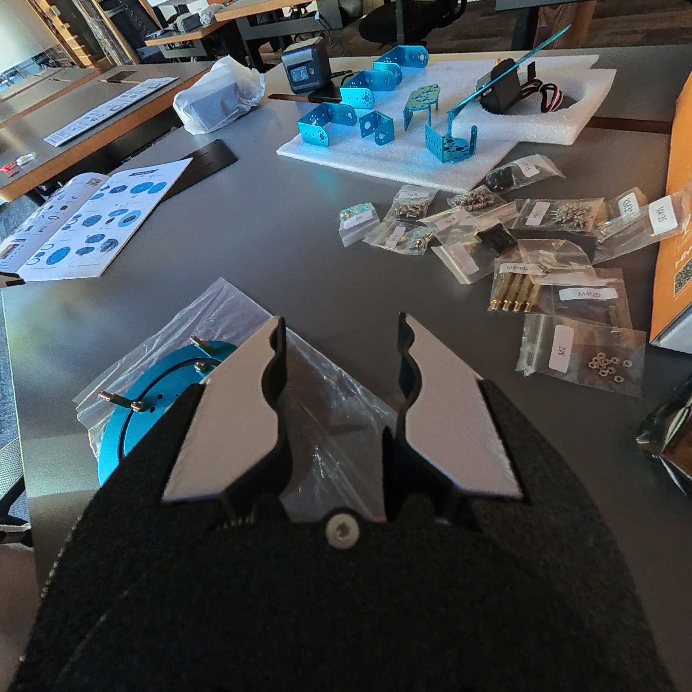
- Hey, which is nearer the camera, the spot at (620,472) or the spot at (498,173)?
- The spot at (620,472).
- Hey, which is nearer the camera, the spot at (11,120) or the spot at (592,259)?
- The spot at (592,259).
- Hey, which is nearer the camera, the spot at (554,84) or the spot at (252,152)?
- The spot at (554,84).
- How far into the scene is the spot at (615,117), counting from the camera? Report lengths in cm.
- Approximately 28.2 cm.
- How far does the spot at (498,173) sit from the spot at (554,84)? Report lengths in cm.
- Approximately 12.3 cm.
